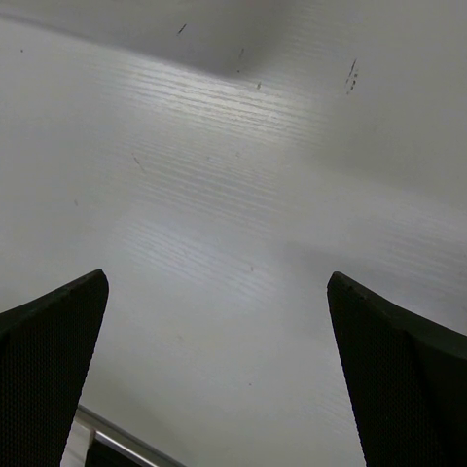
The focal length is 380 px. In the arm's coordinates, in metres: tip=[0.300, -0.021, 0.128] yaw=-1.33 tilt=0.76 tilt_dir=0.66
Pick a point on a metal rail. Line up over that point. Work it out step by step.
Metal rail: at (107, 433)
Where the gripper would land: (286, 227)
Error right in the image: about -0.167 m
Error up in the image: about -0.212 m
Image right, in the arm's axes = (cos(yaw), sin(yaw)) = (cos(-1.33), sin(-1.33)) = (0.238, -0.971)
Image up, in the arm's axes = (-sin(yaw), cos(yaw)) = (0.971, 0.238)
Move = error right * image right + error up * image up = -0.167 * (0.238, -0.971) + (-0.212) * (0.971, 0.238) = (-0.246, 0.112) m
New position = tip + move = (0.300, -0.021) + (-0.246, 0.112) = (0.054, 0.091) m
Length of the move = sqrt((-0.246)^2 + 0.112^2) = 0.270 m
Lined up to begin with (within 0.02 m)? 0.270 >= 0.02, so no
